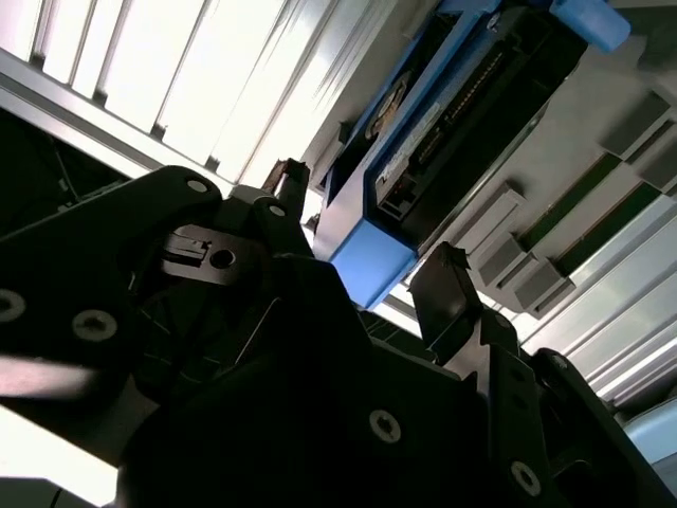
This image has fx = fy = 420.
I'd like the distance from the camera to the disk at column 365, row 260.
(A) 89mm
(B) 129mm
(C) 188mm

(B) 129mm

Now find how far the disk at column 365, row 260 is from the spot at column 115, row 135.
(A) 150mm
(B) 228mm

(B) 228mm

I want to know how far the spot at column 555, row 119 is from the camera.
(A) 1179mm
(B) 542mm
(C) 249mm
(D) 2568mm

(C) 249mm

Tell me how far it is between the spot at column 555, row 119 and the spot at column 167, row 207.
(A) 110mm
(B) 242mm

(B) 242mm

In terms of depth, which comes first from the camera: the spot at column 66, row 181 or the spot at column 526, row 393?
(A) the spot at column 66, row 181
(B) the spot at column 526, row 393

(B) the spot at column 526, row 393

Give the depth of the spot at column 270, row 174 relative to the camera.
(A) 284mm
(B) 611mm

(A) 284mm

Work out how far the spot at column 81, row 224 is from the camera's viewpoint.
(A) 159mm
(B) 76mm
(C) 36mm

(B) 76mm

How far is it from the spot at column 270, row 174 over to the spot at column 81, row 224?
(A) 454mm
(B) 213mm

(B) 213mm

